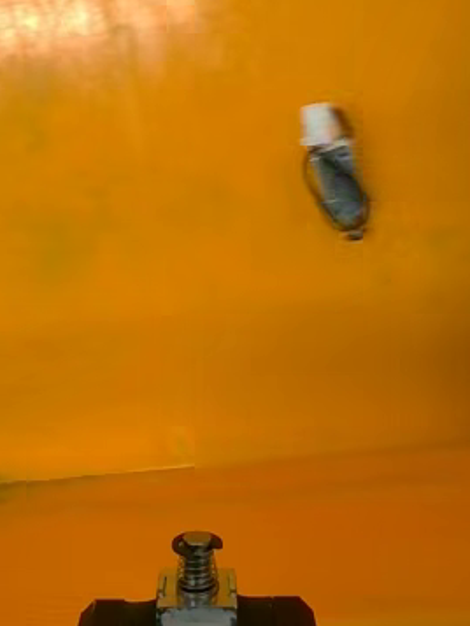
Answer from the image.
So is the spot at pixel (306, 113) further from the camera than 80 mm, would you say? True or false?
True
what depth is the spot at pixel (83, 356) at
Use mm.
219
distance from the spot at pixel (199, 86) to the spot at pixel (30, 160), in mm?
54
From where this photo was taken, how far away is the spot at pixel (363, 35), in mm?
181
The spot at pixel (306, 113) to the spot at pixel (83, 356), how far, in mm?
102
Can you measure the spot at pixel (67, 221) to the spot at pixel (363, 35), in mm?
98
